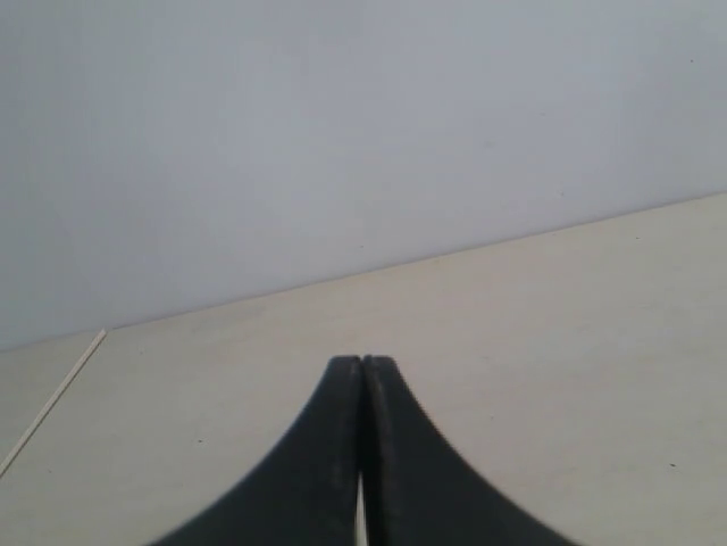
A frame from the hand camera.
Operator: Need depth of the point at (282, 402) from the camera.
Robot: 494 millimetres
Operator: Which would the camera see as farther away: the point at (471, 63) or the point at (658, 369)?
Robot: The point at (471, 63)
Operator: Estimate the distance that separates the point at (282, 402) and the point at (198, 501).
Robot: 107 millimetres
